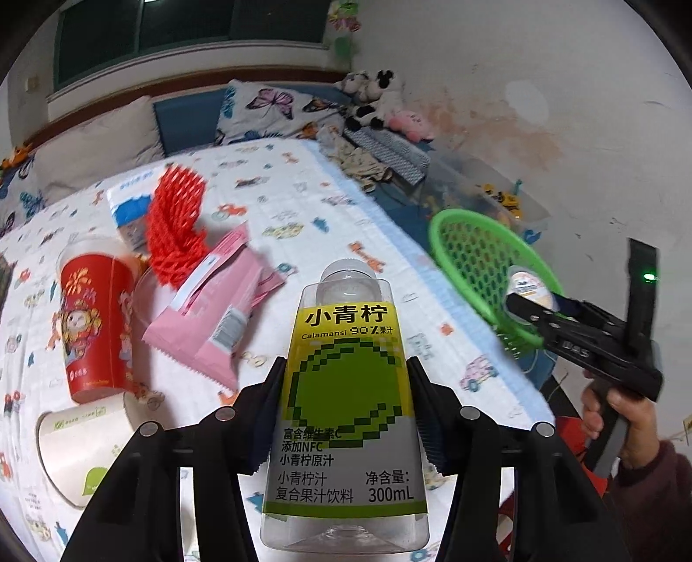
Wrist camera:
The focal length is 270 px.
- For the basket at (477, 260) and the surface at (553, 225), whose distance to the camera is larger?
- The surface at (553, 225)
- For the white printed sheet at (302, 207) and the pink wrapper at (215, 321), whose distance to the camera is larger?
- The white printed sheet
- For the surface at (254, 75) and the blue-white carton at (127, 207), whose distance to the camera is larger?
- The surface at (254, 75)
- For the surface at (254, 274) and the surface at (402, 490), whose distance to the camera is larger?
- The surface at (254, 274)
- For the surface at (151, 480) and the surface at (399, 429), whose distance to the camera is larger?
- The surface at (399, 429)
